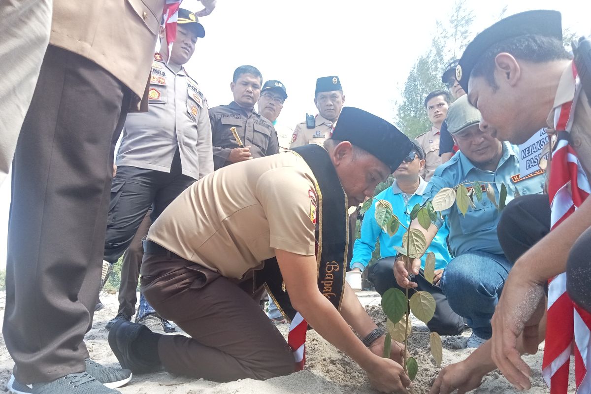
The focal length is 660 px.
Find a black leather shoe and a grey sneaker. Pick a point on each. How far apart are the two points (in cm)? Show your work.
Black leather shoe: at (127, 345), depth ≈ 223.2 cm
Grey sneaker: at (108, 375), depth ≈ 203.1 cm
Offset in the image plane ≈ 4.5 cm
Depth offset = 223.2 − 203.1 = 20.1 cm
Distance = √(offset in the image plane² + depth offset²) = √(4.5² + 20.1²) = 20.6 cm
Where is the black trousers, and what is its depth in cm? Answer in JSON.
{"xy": [139, 202], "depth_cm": 288.4}
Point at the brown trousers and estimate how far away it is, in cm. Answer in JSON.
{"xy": [212, 323], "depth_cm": 220.6}
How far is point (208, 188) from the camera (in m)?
2.258
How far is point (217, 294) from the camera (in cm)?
220.9
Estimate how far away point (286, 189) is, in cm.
202.5
